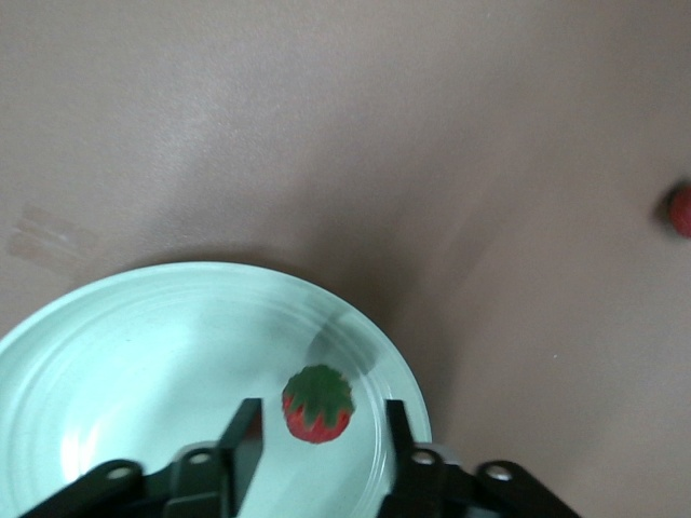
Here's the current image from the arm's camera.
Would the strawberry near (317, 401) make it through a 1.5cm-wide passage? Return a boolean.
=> False
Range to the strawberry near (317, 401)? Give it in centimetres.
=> 16.7cm
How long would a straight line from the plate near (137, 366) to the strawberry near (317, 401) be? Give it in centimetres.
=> 8.3cm
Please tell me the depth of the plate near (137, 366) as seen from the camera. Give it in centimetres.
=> 18.3cm
